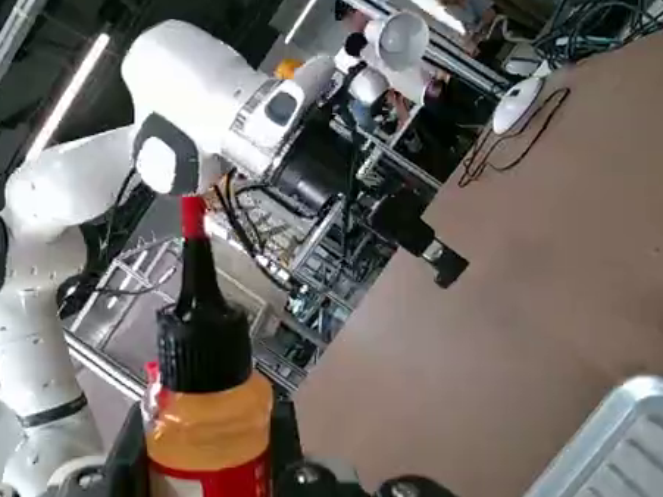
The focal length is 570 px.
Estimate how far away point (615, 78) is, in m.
0.790
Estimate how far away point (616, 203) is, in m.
0.571
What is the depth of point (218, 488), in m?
0.122
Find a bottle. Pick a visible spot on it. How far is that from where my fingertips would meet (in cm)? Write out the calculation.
Where the fingertips would meet: at (217, 422), depth ≈ 15.6 cm
Bottle: at (209, 410), depth ≈ 12.4 cm
Forward = object depth − fingertip depth = 12.4 − 15.6 = -3.2 cm
Right of the fingertips ≈ 0.0 cm
Down from the fingertips ≈ -1.4 cm
Straight-line distance = √(forward² + right² + down²) = √((-3.2)² + 0.0² + (-1.4)²) = 3.5 cm
